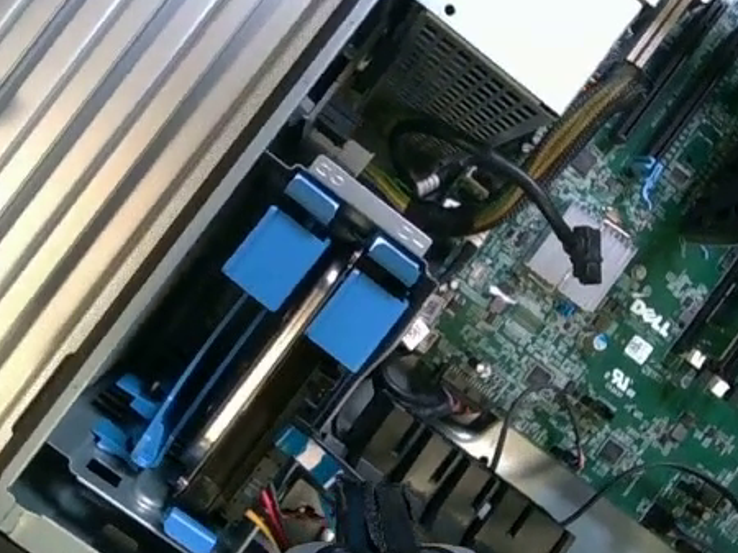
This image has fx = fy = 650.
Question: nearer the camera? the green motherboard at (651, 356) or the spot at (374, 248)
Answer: The spot at (374, 248), it seems.

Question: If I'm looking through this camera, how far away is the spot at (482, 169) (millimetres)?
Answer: It's 335 millimetres away.

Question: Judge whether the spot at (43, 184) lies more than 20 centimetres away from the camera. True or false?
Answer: true

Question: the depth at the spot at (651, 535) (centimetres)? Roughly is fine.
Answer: I'd say 38 centimetres.

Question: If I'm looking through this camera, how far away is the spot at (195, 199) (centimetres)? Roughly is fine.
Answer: It's about 18 centimetres away.

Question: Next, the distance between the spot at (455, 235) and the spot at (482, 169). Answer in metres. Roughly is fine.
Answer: That's roughly 0.07 metres.

